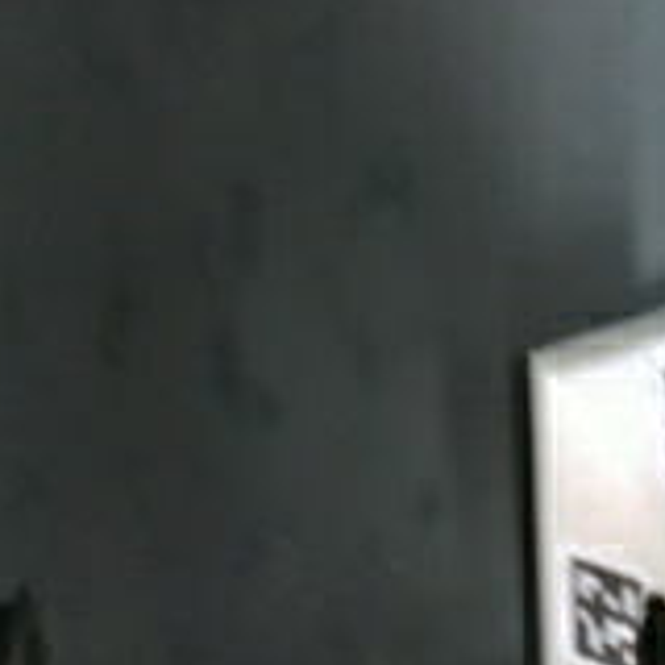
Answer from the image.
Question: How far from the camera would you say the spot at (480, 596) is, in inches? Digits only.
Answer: 8.6

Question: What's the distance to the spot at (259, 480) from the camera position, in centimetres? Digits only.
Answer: 20.0

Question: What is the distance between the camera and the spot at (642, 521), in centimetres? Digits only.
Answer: 19.2

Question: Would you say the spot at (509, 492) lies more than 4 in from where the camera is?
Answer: Yes.

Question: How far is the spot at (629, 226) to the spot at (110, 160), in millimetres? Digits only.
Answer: 149

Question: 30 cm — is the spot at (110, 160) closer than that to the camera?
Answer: Yes.

